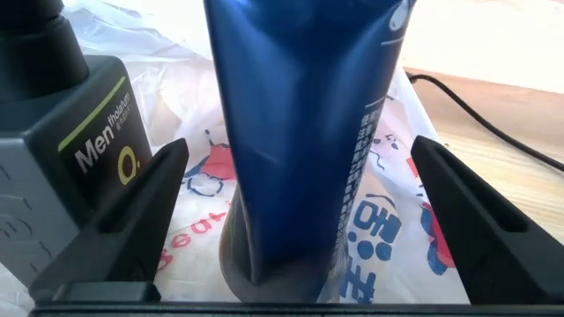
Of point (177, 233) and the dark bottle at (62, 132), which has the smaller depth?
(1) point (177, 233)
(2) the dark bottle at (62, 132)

(2)

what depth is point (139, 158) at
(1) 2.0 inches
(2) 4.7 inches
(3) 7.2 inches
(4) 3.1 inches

(2)

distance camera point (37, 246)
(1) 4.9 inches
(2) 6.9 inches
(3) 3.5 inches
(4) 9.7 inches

(3)

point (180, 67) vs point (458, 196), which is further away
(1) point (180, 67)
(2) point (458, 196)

(1)

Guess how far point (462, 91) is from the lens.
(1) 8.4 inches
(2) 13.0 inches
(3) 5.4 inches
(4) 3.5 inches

(2)

